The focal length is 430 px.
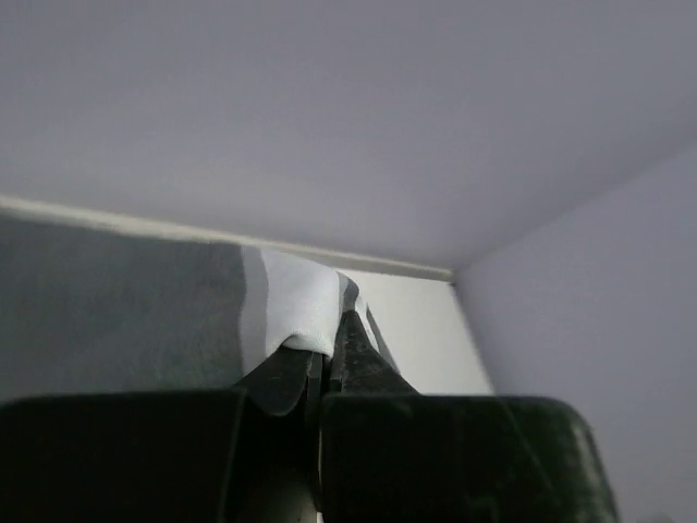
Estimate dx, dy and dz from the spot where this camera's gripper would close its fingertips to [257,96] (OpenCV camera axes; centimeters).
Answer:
(-7.9, -17.0, 23.1)

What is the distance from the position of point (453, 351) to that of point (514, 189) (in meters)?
0.34

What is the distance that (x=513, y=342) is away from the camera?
88.4 cm

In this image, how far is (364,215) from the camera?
0.63 meters

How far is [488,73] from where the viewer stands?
1.402 feet

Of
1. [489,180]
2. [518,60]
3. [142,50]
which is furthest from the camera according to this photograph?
[489,180]

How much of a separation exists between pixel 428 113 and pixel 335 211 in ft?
0.65

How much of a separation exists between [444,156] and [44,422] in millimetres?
553

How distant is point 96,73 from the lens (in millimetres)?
321

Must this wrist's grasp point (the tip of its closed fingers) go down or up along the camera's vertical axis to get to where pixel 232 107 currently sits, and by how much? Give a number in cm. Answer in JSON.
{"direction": "up", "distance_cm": 16.1}

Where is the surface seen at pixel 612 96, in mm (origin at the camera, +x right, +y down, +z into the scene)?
(320, -210, 517)

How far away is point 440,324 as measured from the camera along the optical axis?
0.86m

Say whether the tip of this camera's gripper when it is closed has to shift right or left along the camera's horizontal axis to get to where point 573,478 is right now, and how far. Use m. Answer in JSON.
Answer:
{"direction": "right", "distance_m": 0.021}

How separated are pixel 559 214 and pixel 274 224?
558 mm

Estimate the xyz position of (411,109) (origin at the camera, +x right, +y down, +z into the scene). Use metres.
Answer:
(0.063, -0.166, 0.447)

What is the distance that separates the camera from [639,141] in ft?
2.10

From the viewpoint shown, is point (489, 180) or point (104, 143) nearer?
point (104, 143)

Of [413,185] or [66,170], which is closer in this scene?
[66,170]

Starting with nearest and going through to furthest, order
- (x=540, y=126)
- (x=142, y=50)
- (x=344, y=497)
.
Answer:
(x=344, y=497)
(x=142, y=50)
(x=540, y=126)

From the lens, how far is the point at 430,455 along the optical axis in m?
0.03

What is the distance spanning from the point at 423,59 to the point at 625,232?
579 millimetres

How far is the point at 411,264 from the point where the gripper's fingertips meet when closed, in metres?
0.72

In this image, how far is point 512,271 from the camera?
2.960 ft

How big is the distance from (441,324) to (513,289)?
0.582 feet

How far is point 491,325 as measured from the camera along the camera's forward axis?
3.029 ft

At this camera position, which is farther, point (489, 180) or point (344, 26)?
point (489, 180)

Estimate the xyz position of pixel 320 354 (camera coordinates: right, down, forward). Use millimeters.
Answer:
(-7, 20, 99)
